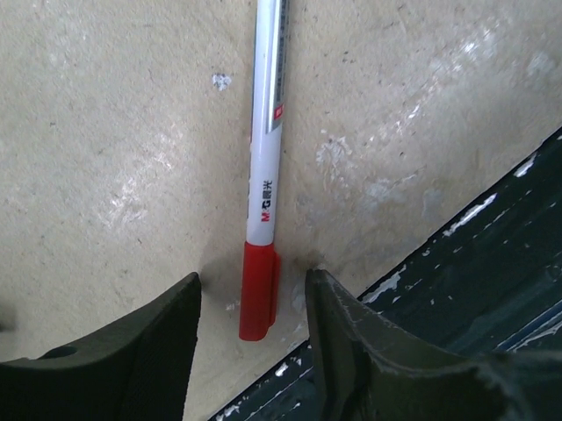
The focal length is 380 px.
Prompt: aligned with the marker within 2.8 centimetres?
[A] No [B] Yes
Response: [B]

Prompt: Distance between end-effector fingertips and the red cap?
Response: 0.6 centimetres

